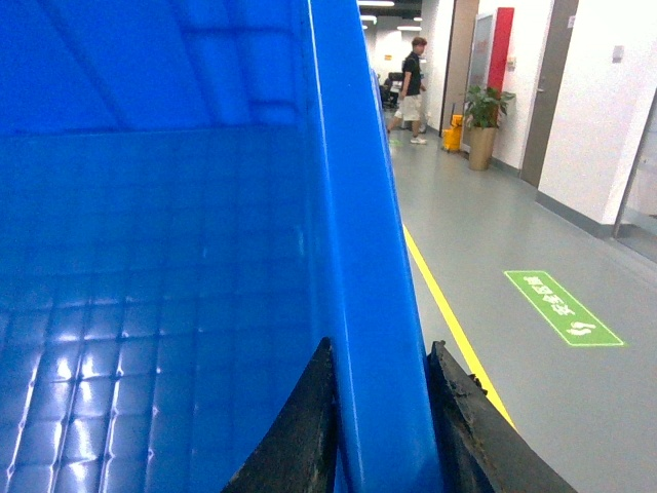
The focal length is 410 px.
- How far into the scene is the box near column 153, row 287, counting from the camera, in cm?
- Its depth is about 24.6 centimetres.
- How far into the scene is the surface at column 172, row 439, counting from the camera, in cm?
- Its depth is about 21.0 centimetres.
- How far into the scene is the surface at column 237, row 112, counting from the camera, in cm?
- Its depth is about 28.1 centimetres.
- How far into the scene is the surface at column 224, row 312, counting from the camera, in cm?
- Its depth is about 23.6 centimetres.
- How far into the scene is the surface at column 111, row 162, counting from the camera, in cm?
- Its depth is about 28.1 centimetres.
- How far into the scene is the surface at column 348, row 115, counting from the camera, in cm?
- Its depth is about 10.0 centimetres.
